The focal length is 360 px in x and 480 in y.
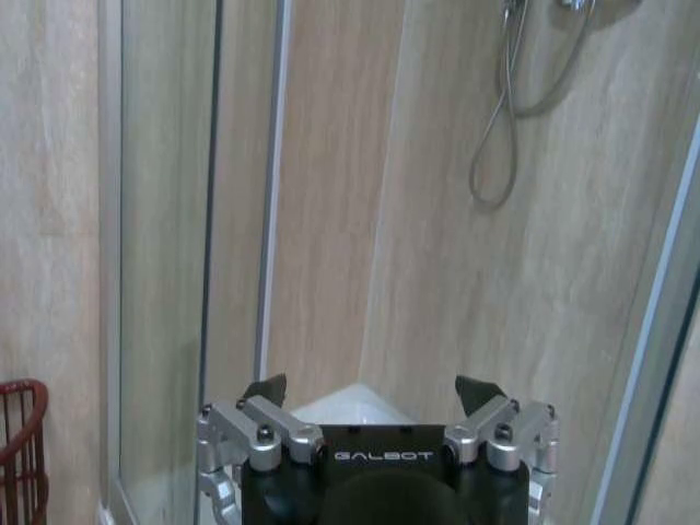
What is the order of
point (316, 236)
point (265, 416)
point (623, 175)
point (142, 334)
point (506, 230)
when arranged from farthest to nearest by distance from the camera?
point (316, 236) → point (506, 230) → point (623, 175) → point (142, 334) → point (265, 416)

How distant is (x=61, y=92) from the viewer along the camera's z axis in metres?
0.61

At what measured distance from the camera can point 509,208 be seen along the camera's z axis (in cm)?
101.2

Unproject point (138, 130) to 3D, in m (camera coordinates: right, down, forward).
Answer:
(-0.420, -0.197, 0.680)

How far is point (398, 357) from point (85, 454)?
894mm

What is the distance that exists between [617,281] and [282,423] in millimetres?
974

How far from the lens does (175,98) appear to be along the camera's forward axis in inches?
27.94

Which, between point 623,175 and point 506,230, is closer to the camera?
point 623,175

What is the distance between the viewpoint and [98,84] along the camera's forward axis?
0.65 metres

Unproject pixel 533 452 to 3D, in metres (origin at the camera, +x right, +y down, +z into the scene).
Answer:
(0.079, 0.062, 0.158)

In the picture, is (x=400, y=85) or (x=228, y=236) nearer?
(x=228, y=236)

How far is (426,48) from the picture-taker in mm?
1162

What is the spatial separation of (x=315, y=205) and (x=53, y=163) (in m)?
0.64

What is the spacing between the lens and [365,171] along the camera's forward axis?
4.069ft

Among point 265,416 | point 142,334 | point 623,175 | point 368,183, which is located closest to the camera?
point 265,416

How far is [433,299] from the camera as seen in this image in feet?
3.83

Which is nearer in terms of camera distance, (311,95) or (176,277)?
(176,277)

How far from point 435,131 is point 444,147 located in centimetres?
5.1

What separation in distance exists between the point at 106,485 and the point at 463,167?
43.17 inches

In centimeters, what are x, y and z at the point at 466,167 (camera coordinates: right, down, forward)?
(33.6, -22.6, 108.4)

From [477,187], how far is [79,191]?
3.197 ft

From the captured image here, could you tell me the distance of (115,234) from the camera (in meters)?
0.68

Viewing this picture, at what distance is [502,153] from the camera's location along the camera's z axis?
101.8 cm
